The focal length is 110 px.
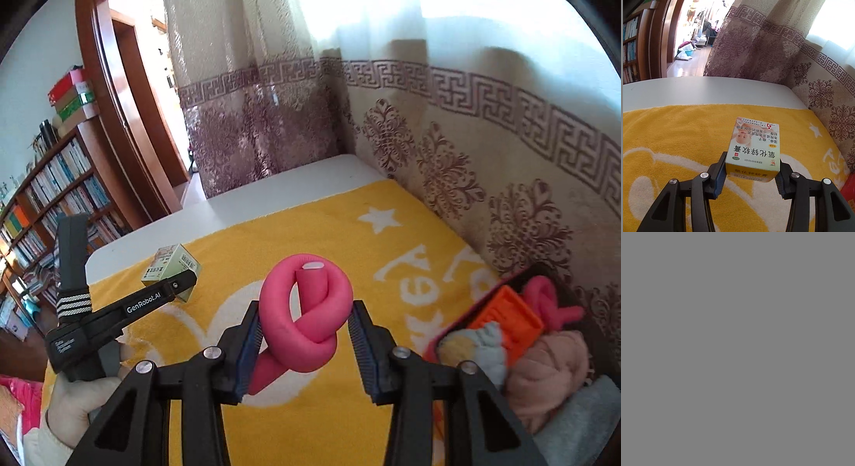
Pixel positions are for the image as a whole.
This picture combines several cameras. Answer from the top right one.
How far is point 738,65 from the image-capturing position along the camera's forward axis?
15.83 inches

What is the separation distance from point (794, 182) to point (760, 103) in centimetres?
26.0

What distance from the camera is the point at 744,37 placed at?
0.298m

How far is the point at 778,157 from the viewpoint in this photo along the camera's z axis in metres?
0.082

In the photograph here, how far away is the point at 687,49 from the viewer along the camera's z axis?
2.073 metres

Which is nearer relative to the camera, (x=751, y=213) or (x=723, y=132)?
(x=751, y=213)

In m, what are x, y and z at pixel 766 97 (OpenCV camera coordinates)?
(0.088, -0.060, 0.342)

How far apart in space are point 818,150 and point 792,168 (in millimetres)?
120

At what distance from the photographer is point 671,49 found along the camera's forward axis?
156.8 centimetres

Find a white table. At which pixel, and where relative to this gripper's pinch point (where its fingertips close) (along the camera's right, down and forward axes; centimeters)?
(695, 89), offset (-13.5, -12.1, 15.7)

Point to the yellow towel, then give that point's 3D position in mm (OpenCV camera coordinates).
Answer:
[677, 133], at (-110, 29, 171)

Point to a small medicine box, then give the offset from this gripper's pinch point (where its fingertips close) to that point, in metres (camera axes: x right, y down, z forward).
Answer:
(755, 148), offset (0.001, -0.020, -0.039)

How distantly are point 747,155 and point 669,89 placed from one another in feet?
0.946

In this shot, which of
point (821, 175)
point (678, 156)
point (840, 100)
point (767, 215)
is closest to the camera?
point (767, 215)

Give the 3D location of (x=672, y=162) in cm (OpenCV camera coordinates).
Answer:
(-10.2, 6.7, 13.4)

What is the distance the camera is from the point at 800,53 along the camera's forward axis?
15.63 inches

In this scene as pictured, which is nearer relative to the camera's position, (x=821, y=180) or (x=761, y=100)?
(x=821, y=180)

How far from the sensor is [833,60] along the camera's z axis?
0.234 m

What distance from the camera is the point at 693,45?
7.235 ft

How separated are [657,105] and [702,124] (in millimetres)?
130
